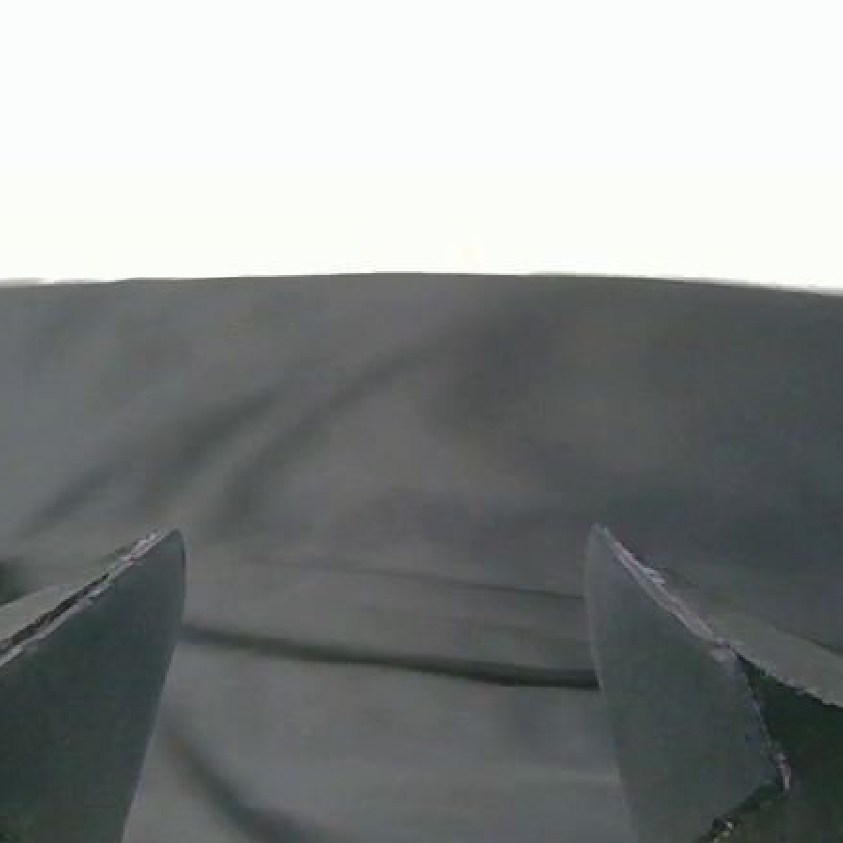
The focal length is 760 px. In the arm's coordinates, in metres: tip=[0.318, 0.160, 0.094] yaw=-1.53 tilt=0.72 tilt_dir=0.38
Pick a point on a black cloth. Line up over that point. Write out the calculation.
Black cloth: at (385, 459)
Spot straight below the gripper: (474, 462)
Offset right in the picture: about -0.029 m
Offset up in the picture: about -0.001 m
Picture right, in the arm's axes = (cos(yaw), sin(yaw)) = (cos(-1.53), sin(-1.53)) = (0.041, -0.999)
Picture up, in the arm's axes = (-sin(yaw), cos(yaw)) = (0.999, 0.041)
Move = offset right * picture right + offset up * picture up = -0.029 * (0.041, -0.999) + (-0.001) * (0.999, 0.041) = (-0.002, 0.029) m
Goal = tip + move = (0.318, 0.160) + (-0.002, 0.029) = (0.316, 0.189) m
Length of the move = sqrt((-0.002)^2 + 0.029^2) = 0.029 m
Lined up already (within 0.02 m)? 0.029 >= 0.02, so no
